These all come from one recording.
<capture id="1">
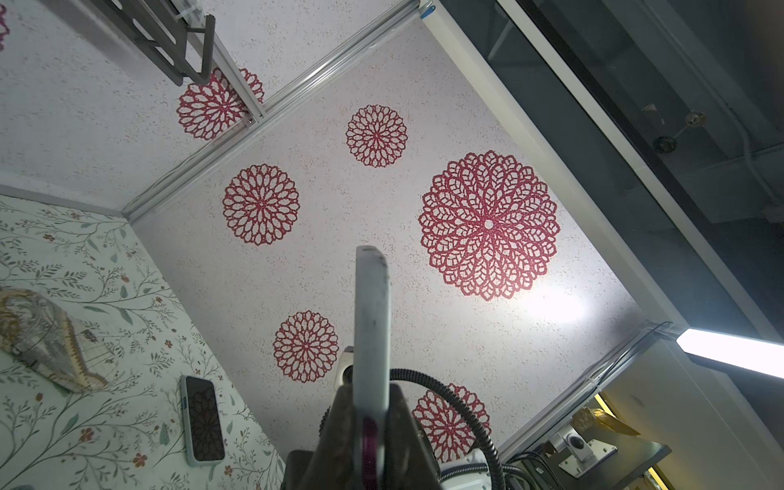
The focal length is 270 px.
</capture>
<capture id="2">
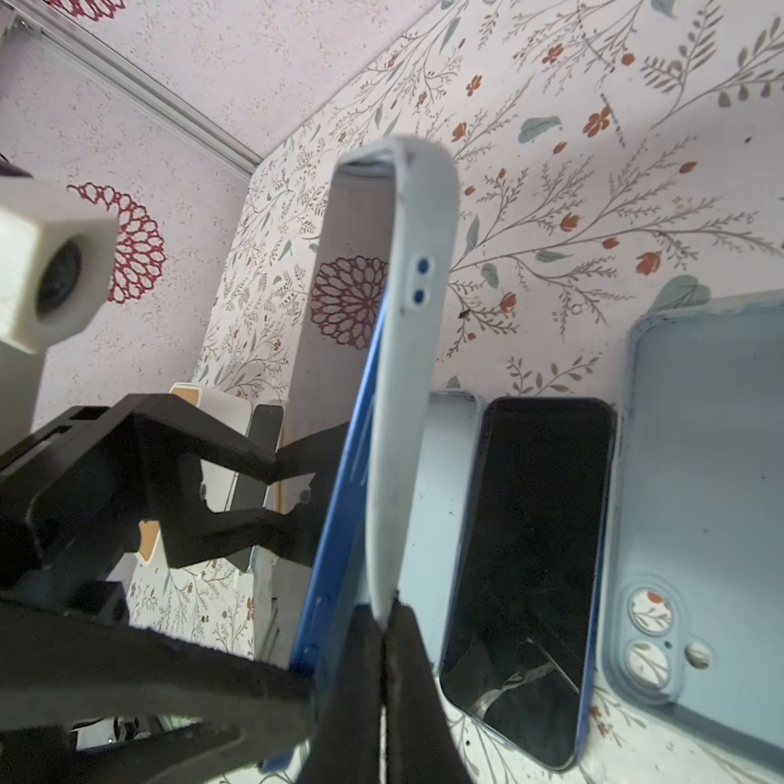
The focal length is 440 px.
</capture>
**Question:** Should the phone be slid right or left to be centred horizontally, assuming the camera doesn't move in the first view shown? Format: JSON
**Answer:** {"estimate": "right"}

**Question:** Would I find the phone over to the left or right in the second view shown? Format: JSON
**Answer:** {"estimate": "right"}

